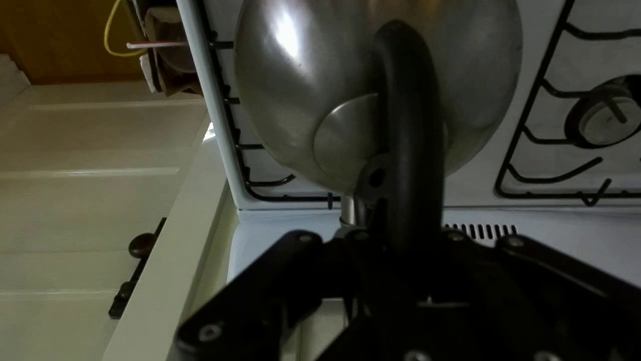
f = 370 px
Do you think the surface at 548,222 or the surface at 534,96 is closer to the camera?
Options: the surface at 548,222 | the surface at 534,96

the surface at 534,96

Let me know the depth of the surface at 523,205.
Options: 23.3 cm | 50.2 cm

50.2 cm

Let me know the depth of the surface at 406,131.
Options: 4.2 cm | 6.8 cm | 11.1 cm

11.1 cm

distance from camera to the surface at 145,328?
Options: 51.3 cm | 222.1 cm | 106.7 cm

51.3 cm

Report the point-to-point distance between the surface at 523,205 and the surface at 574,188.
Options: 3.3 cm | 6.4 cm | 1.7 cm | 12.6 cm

6.4 cm

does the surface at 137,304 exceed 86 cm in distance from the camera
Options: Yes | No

No

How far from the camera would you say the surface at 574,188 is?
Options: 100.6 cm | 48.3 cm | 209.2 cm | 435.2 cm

48.3 cm

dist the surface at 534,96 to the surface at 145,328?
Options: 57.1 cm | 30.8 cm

57.1 cm

